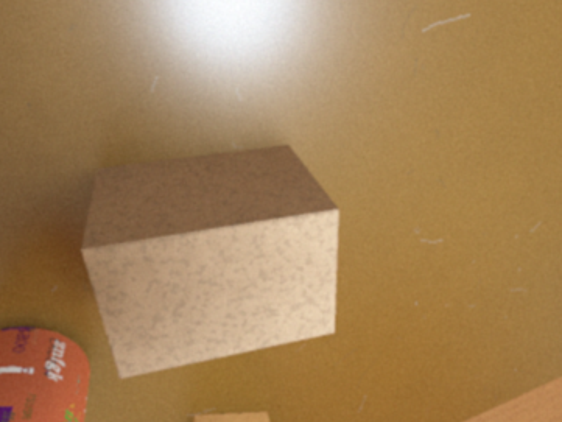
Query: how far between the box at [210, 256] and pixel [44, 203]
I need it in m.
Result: 0.100
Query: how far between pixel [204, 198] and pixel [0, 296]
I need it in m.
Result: 0.130
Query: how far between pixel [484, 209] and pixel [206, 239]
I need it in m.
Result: 0.198
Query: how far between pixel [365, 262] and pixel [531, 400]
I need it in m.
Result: 1.771
